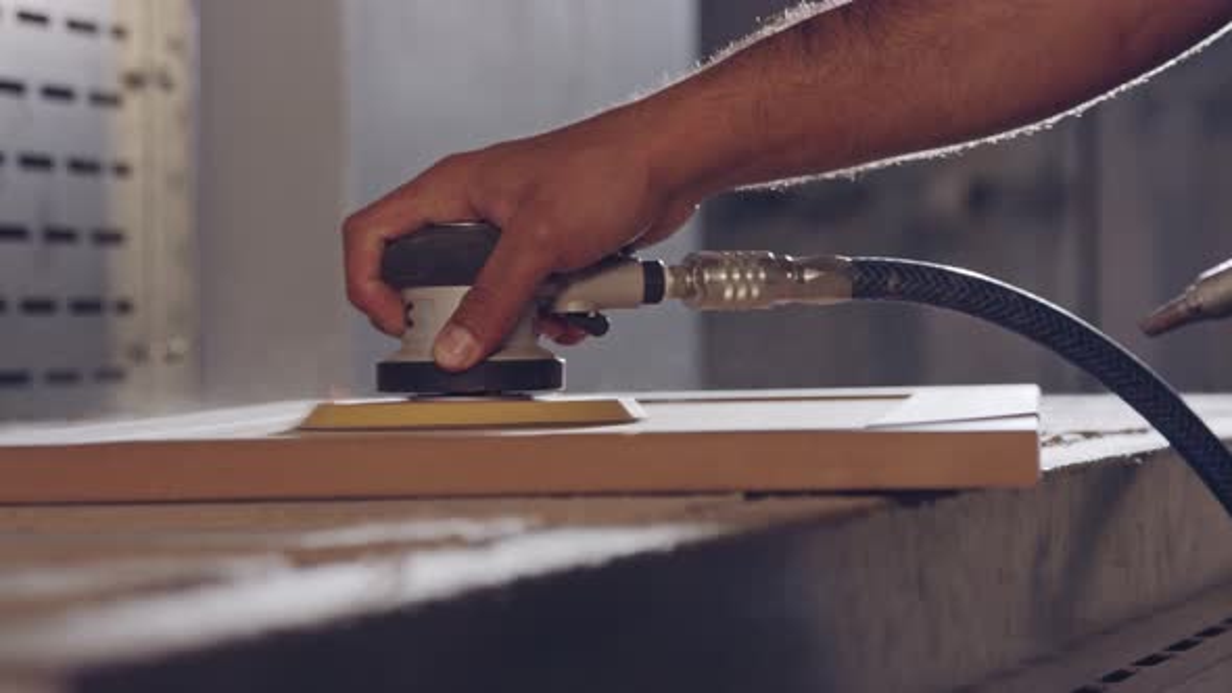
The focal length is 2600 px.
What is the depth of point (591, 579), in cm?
81.0
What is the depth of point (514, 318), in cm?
117.9
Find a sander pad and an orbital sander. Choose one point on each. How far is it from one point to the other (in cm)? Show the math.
Sander pad: at (470, 414), depth: about 111.7 cm
Orbital sander: at (514, 362), depth: about 118.2 cm
Gap in the image plane: about 2.7 cm
Depth gap = 118.2 - 111.7 = 6.5 cm
Total distance = sqrt(gap in the image plane^2 + depth gap^2) = sqrt(2.7^2 + 6.5^2) = 7.0 cm
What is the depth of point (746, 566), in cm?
87.7
